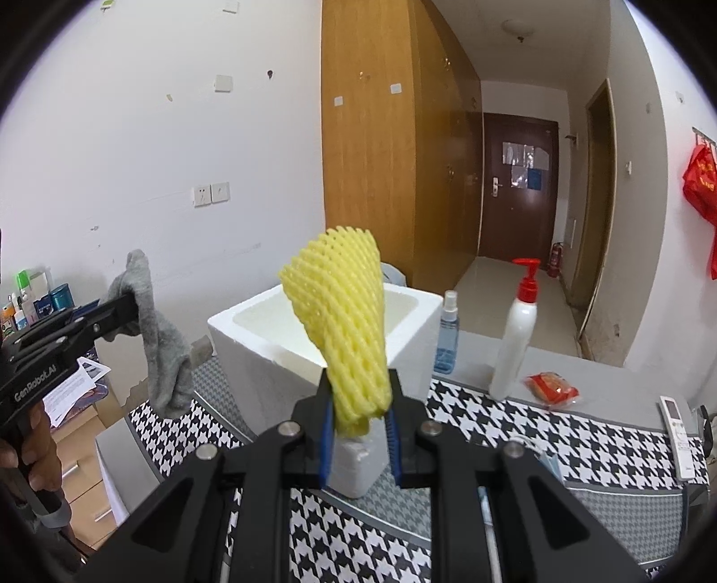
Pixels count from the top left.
### Straight-line distance, the spot at <335, 516> to the spot at <576, 223>?
[a] 3.3 m
[b] 6.7 m
[c] 28.4 m
[d] 13.8 m
a

### Assess if the spot at <335, 516> is at a larger distance from the camera than the spot at <244, 252>.
[a] No
[b] Yes
a

### camera to the spot at <519, 167> distance pls
[a] 5.3 m
[b] 2.8 m
b

### Nearer to camera: the spot at <377, 331>, or the spot at <394, 360>?
[a] the spot at <394, 360>
[b] the spot at <377, 331>
b

### Between the spot at <244, 252> and the spot at <394, 360>, how far is it?
[a] 2.0 m
[b] 1.2 m
b

